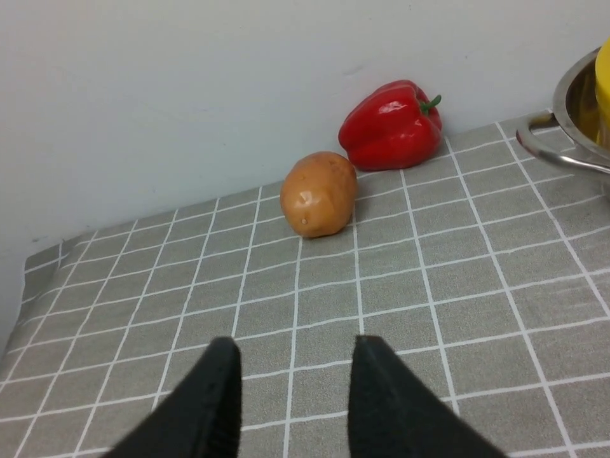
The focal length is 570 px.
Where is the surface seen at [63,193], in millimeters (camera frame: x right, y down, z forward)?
(-266, -39, 625)

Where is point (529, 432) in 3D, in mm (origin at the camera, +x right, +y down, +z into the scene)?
(111, 101, 290)

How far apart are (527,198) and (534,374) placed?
0.17m

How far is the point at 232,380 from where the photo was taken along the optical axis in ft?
0.33

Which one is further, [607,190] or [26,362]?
[26,362]

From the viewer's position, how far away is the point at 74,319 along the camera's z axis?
19.55 inches

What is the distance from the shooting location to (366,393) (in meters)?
0.10

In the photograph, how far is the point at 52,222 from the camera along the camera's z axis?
645mm

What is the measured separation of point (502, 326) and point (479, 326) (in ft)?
0.04

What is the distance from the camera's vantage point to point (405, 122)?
0.51m

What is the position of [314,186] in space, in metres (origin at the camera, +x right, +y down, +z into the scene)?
(0.008, -0.035, 0.462)

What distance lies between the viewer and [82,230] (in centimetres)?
64.9

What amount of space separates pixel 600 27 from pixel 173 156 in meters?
0.42

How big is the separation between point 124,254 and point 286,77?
23.7cm

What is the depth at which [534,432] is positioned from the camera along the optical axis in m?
0.29

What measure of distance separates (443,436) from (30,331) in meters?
0.50

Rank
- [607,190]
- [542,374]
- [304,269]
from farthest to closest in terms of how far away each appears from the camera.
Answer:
[304,269] → [607,190] → [542,374]

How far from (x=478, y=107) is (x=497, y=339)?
0.29 metres

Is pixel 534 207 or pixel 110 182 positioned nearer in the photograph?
pixel 534 207

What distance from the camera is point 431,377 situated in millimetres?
334

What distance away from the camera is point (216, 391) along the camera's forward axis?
0.09 metres

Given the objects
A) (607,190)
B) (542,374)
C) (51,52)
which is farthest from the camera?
(51,52)

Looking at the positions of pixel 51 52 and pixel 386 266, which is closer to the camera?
pixel 386 266
